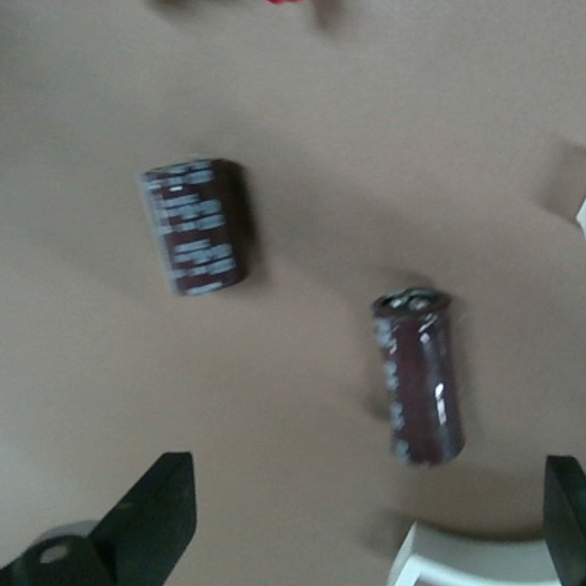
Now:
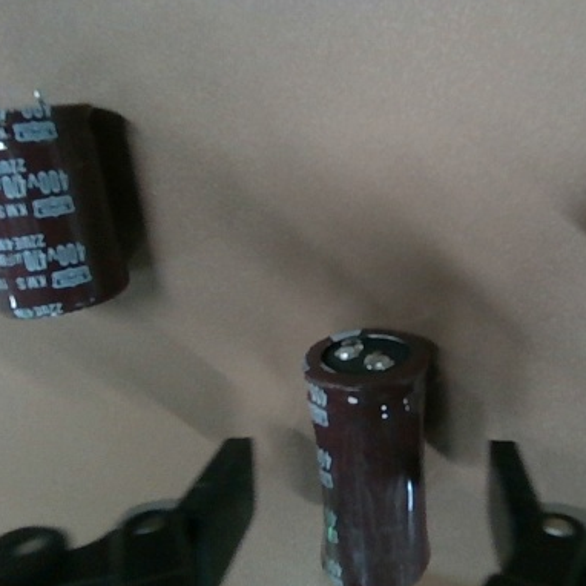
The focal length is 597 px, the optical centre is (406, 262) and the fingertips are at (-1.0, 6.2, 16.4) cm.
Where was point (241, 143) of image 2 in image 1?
[318, 174]
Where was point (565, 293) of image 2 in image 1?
[535, 251]
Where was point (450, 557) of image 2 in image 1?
[478, 450]
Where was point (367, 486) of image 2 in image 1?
[419, 385]
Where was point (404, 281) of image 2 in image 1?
[429, 255]
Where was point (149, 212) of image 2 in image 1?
[259, 225]
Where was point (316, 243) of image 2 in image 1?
[370, 235]
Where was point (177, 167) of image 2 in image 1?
[276, 194]
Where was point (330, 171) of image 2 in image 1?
[376, 186]
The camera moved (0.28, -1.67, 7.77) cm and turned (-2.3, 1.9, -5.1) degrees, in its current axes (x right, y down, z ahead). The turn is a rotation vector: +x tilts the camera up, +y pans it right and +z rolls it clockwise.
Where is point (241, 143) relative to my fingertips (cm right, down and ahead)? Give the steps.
In image 1: (318, 174)
Lens distortion: small
Corrected for the turn = (318, 174) rotated by (2.3, -1.9, 5.1) degrees = (306, 140)
Disparity in x = 306 − 241 = 65 px
Pixels from centre = 306 − 406 = -100 px
Depth = (focal length × move right − pixels from centre × move ahead) ÷ disparity = (597 × 0.28 − (-100) × 7.77) ÷ 65 = (167.16 − (-777)) ÷ 65 = 944.16 ÷ 65 = 14.5 cm
Right of the camera = (x − centre x) × depth ÷ focal length = (241 − 406) × 14.5 ÷ 597 = -4.0 cm
Down from the camera = (y − centre y) × depth ÷ focal length = (143 − 262) × 14.5 ÷ 597 = -2.9 cm
Offset = (right, down, depth) − fingertips = (-4.0, -2.9, 14.5) − (-1.0, 6.2, 16.4) = (-3.0, -9.1, -1.9) cm
Between the fingers? no
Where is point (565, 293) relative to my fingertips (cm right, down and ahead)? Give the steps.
In image 1: (535, 251)
Lens distortion: small
Corrected for the turn = (535, 251) rotated by (2.3, -1.9, 5.1) degrees = (516, 238)
Disparity in y = 238 − 293 = -55 px
Pixels from centre = 238 − 262 = -24 px
Depth = (focal length × move down − pixels from centre × move ahead) ÷ disparity = (597 × (-1.67) − (-24) × 7.77) ÷ (-55) = (-996.99 − (-186.48)) ÷ (-55) = -810.51 ÷ (-55) = 14.7 cm
Right of the camera = (x − centre x) × depth ÷ focal length = (565 − 406) × 14.7 ÷ 597 = 3.9 cm
Down from the camera = (y − centre y) × depth ÷ focal length = (293 − 262) × 14.7 ÷ 597 = 0.8 cm
Offset = (right, down, depth) − fingertips = (3.9, 0.8, 14.7) − (-1.0, 6.2, 16.4) = (4.9, -5.4, -1.7) cm
Between the fingers? no
